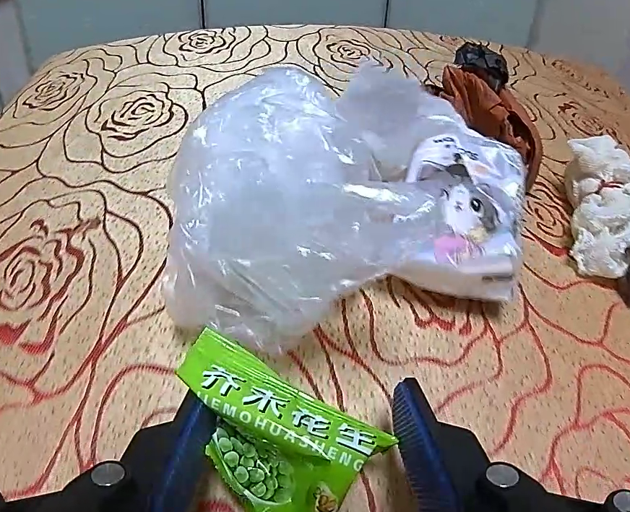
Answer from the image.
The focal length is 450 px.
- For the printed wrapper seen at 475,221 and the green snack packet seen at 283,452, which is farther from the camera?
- The printed wrapper
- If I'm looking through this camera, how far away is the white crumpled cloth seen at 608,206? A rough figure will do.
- 7 inches
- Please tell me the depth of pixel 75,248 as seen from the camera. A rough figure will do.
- 7 inches
